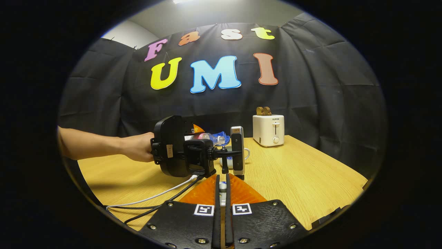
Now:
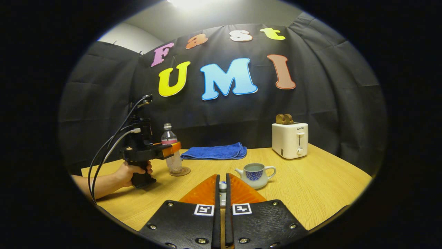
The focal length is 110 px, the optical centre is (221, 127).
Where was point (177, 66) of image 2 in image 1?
[169, 61]
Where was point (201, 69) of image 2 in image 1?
[191, 65]
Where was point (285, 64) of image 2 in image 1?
[269, 62]
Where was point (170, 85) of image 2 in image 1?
[161, 79]
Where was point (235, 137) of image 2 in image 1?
[219, 127]
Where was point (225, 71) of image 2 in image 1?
[213, 67]
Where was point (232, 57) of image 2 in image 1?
[220, 54]
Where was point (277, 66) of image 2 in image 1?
[262, 64]
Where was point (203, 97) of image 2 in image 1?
[192, 90]
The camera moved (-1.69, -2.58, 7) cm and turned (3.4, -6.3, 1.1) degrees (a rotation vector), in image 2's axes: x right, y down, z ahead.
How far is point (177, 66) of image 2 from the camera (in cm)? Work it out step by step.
Match in image 1: (169, 61)
Lens distortion: too large to triangulate
Depth: about 69.3 cm
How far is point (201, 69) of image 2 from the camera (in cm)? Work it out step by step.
Match in image 1: (191, 65)
Lens distortion: too large to triangulate
Depth: about 66.0 cm
